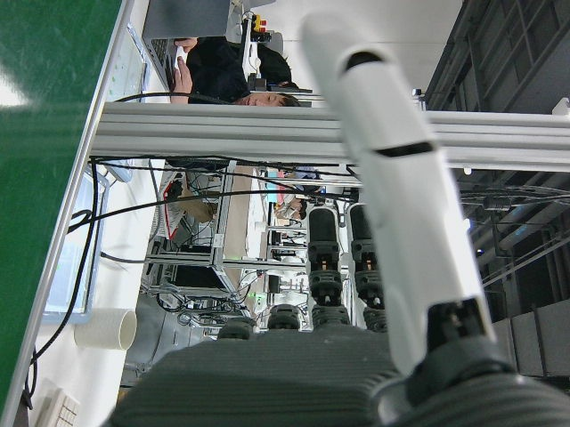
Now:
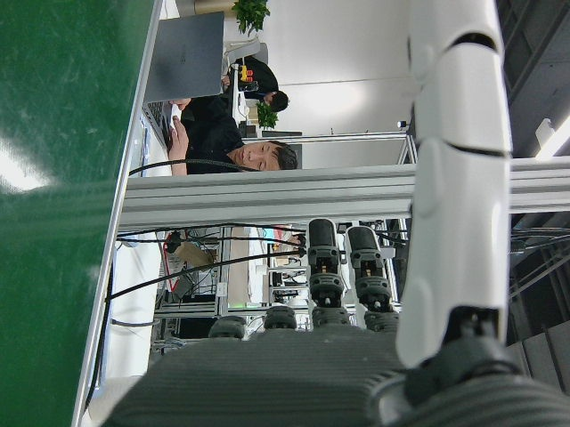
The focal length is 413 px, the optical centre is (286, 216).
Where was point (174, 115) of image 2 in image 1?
[178, 56]
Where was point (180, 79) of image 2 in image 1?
[185, 16]
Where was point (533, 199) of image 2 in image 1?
[524, 156]
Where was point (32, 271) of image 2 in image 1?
out of view
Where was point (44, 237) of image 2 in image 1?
[6, 127]
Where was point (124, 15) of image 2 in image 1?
out of view
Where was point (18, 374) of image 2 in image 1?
out of view
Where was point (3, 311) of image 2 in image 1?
out of view
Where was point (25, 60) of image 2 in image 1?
out of view
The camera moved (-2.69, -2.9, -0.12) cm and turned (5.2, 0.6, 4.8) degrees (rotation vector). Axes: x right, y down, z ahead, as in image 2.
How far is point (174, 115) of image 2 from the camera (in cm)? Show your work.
Match in image 1: (178, 56)
Lens distortion: small
Corrected for the turn = (178, 56) rotated by (-5.2, -0.6, -4.8) degrees = (165, 107)
Disparity in x = 165 − 174 = -9 px, too small to triangulate
Depth ≈ 142.2 cm
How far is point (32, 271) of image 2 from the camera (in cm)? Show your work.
Match in image 1: out of view, so can't triangulate
Depth ≈ 23.2 cm
